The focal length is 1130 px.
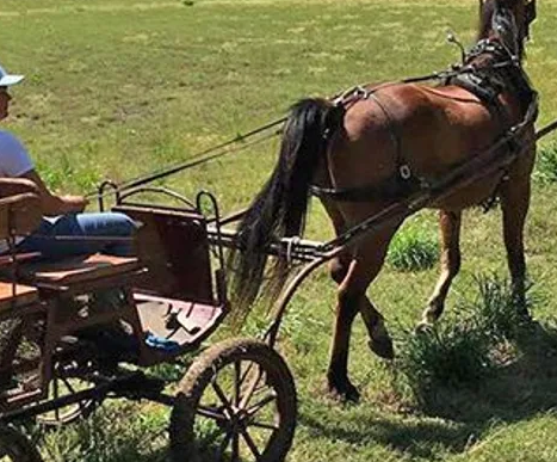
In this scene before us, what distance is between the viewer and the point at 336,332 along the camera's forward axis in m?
6.98

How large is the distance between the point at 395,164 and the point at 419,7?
30.0 m

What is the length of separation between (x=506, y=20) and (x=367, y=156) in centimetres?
251

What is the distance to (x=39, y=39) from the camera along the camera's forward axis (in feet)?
104

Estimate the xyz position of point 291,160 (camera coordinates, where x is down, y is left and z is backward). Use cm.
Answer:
(-42, -8, -682)

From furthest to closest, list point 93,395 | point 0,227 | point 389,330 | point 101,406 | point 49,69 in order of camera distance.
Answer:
point 49,69
point 389,330
point 101,406
point 93,395
point 0,227

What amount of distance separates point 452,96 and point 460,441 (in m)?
2.68

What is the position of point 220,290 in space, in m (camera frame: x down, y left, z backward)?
(0.33, 0.32, -6.16)

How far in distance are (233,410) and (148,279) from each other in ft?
3.18

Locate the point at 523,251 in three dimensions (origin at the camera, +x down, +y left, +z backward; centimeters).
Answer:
(16, -187, -878)

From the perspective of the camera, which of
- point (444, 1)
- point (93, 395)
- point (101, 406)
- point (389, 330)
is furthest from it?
point (444, 1)

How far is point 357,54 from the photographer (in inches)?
1013

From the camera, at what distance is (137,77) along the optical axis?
2408 cm

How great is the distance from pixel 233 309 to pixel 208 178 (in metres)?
7.37

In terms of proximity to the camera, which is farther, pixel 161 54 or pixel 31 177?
pixel 161 54

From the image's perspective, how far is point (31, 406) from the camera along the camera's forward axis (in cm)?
511

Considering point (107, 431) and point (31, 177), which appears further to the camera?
point (107, 431)

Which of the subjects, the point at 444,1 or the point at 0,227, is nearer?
the point at 0,227

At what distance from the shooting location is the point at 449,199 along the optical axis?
25.5 feet

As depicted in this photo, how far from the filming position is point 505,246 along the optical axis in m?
9.49

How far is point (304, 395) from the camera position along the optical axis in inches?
278

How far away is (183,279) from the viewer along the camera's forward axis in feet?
20.3

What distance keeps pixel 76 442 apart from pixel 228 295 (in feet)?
4.00
